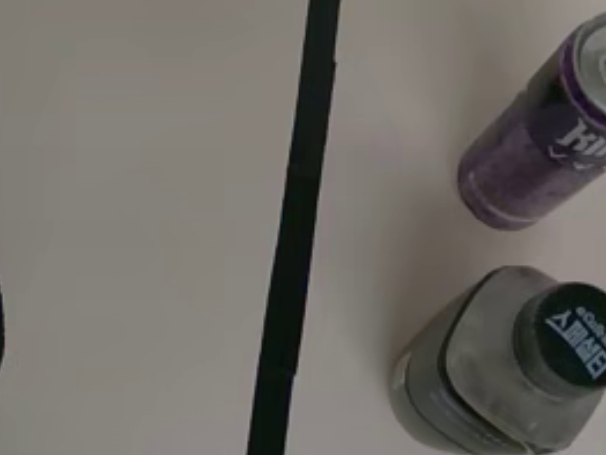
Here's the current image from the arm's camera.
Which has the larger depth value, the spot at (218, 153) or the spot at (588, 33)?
The spot at (218, 153)

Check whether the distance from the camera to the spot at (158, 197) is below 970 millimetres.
Yes

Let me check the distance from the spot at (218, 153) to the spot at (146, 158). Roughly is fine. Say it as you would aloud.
Thirty-seven millimetres

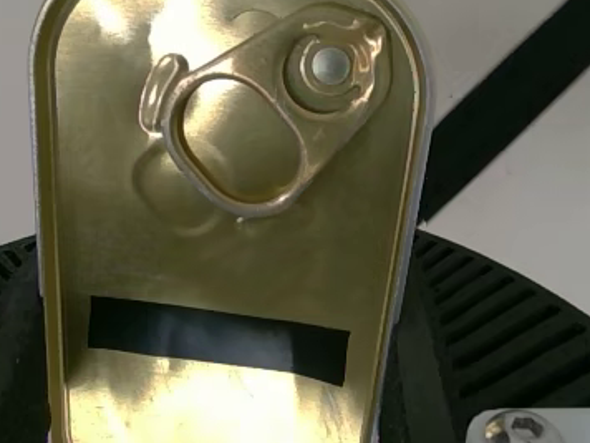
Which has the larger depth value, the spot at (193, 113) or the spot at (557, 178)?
The spot at (557, 178)

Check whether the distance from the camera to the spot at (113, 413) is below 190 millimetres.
Yes

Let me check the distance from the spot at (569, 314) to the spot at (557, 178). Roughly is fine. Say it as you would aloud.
One hundred seventeen millimetres

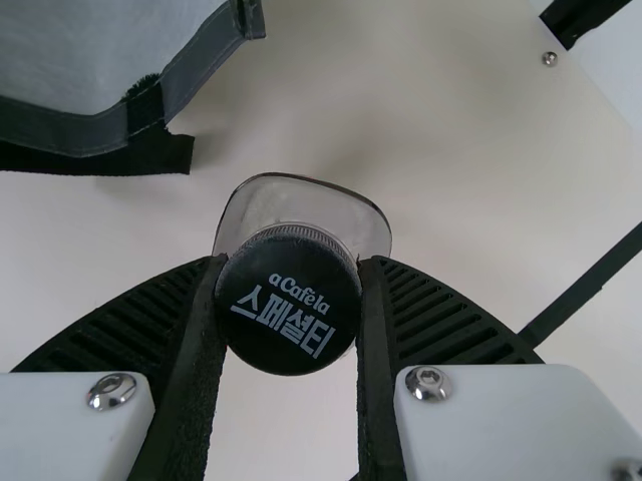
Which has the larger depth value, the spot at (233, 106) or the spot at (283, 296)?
The spot at (233, 106)

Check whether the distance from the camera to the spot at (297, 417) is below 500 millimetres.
Yes

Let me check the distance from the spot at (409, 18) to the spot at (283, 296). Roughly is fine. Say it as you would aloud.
Three hundred twenty-two millimetres

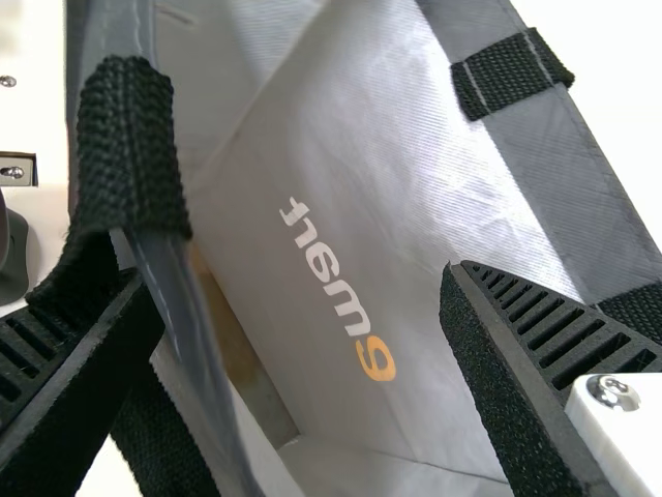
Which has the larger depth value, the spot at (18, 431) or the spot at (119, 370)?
The spot at (119, 370)

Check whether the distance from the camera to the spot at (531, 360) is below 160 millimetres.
Yes

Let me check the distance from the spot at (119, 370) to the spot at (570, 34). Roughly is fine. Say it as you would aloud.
Five hundred eighty-five millimetres

